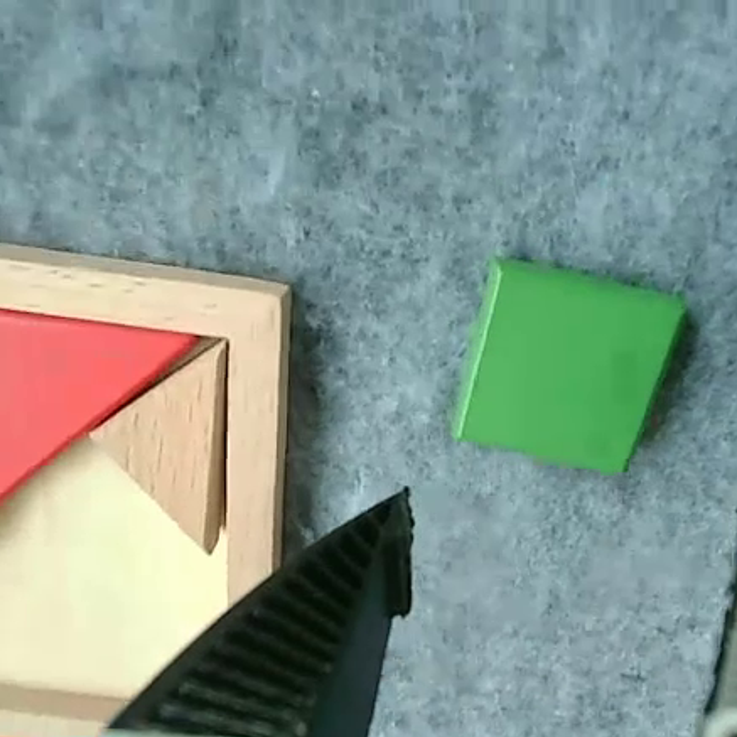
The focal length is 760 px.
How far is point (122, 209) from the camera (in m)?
0.137
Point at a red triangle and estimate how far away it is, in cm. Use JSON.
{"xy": [29, 395], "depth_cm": 14.2}
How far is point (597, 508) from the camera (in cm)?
16.2
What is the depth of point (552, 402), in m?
0.141
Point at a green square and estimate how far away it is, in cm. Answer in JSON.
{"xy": [572, 363], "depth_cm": 13.7}
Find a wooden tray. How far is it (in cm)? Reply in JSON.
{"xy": [260, 422], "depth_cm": 14.5}
